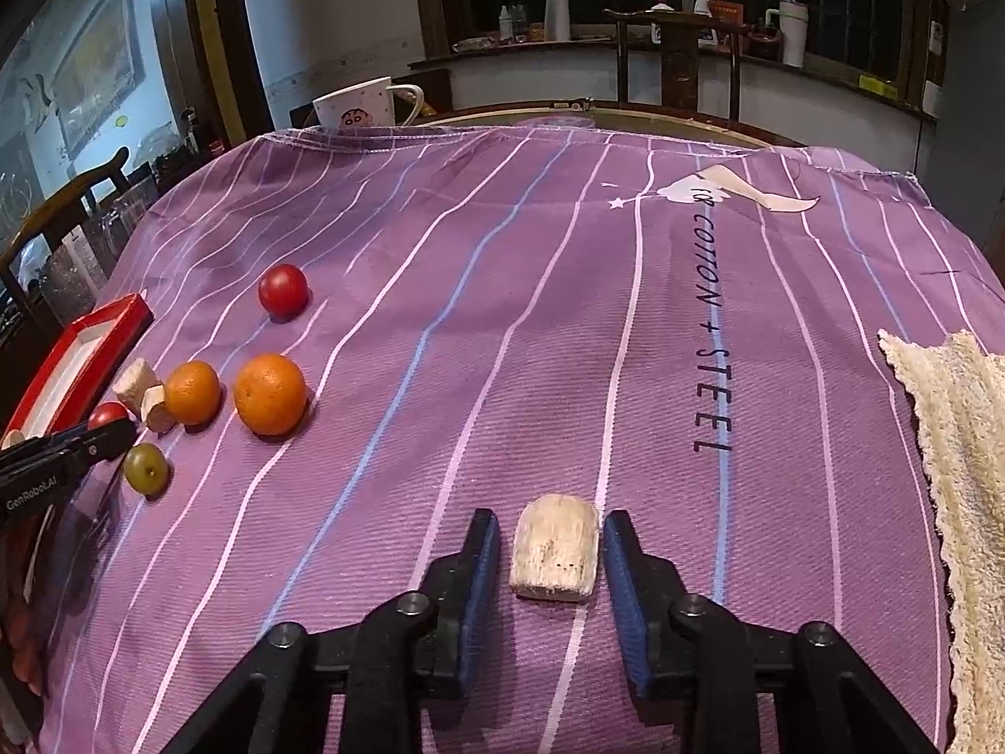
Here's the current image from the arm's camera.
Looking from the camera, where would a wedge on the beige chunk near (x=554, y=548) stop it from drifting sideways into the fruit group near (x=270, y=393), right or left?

Left

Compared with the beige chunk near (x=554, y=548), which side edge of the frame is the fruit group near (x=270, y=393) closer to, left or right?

Left

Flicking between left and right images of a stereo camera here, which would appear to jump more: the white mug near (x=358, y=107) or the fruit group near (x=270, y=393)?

The fruit group

